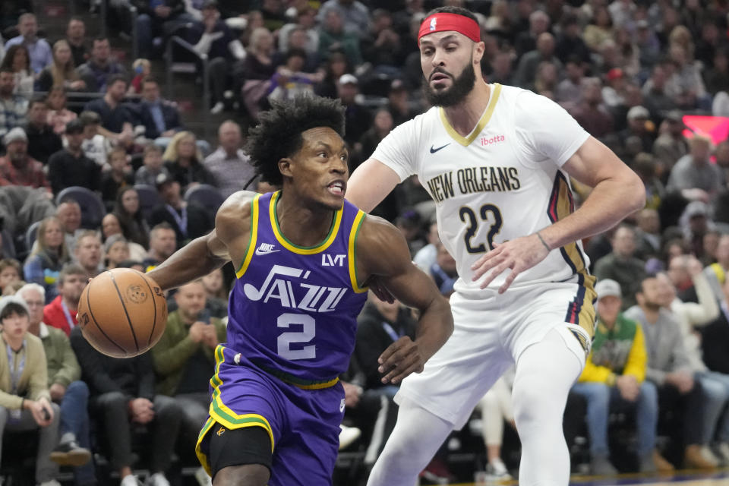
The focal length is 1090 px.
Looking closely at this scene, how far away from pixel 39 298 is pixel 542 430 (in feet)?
14.7

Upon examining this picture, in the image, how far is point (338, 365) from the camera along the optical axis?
4.48 m

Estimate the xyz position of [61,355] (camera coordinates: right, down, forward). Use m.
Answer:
(-2.15, 0.80, 7.73)

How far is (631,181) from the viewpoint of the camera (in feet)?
15.5

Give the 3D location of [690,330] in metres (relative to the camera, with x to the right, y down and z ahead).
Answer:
(2.94, 0.79, 9.80)

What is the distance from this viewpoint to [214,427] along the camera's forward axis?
423 centimetres

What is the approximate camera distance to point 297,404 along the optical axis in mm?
4375

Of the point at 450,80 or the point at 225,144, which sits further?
the point at 225,144

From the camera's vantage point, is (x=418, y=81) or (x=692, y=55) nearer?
(x=418, y=81)

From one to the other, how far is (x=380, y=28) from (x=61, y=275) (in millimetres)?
7386

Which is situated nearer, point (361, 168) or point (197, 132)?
point (361, 168)

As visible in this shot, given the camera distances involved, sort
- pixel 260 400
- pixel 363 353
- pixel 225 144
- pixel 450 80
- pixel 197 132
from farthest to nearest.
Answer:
pixel 197 132 > pixel 225 144 > pixel 363 353 > pixel 450 80 > pixel 260 400

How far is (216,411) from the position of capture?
4246 mm

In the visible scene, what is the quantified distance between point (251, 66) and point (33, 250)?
433 cm

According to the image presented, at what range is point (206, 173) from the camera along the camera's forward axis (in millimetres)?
10812

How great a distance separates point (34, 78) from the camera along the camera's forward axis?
37.6ft

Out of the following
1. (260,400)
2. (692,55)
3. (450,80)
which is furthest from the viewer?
(692,55)

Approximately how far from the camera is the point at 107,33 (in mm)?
13547

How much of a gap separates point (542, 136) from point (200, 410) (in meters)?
3.97

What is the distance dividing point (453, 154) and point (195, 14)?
9.11 metres

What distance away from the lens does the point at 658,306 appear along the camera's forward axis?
962 cm

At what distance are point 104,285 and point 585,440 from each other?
5.86 metres

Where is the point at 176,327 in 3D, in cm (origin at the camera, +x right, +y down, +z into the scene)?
(-137, 62, 795)
